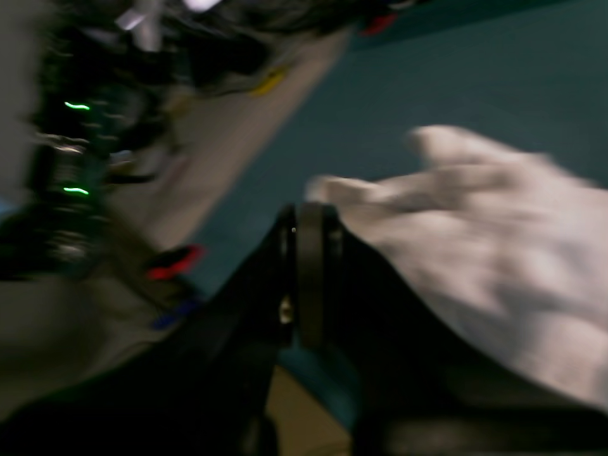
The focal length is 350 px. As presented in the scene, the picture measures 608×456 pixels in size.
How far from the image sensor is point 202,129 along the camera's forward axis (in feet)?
2.746

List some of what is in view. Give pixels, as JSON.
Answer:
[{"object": "blurred shirt", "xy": [513, 253]}]

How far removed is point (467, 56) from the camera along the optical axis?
17.38 inches

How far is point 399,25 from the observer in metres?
0.587

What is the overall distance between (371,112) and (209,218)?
0.310 meters

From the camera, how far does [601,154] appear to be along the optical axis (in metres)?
0.280

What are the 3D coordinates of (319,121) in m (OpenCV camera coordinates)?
(0.025, -0.171, 0.558)

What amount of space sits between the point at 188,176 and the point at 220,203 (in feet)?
0.612

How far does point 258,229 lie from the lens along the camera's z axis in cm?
49.4

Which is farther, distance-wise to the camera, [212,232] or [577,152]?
[212,232]

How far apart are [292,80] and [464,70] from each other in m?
0.368

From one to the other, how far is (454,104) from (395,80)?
0.405ft

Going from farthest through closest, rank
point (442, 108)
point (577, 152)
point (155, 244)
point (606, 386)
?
point (155, 244) > point (442, 108) > point (577, 152) > point (606, 386)

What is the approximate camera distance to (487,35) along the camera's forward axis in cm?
44.0

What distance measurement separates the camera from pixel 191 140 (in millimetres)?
843

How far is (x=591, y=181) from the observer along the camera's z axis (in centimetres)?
27.2

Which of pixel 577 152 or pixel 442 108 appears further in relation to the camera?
pixel 442 108

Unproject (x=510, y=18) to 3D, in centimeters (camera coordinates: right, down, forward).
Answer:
(26.4, -26.9, 43.2)
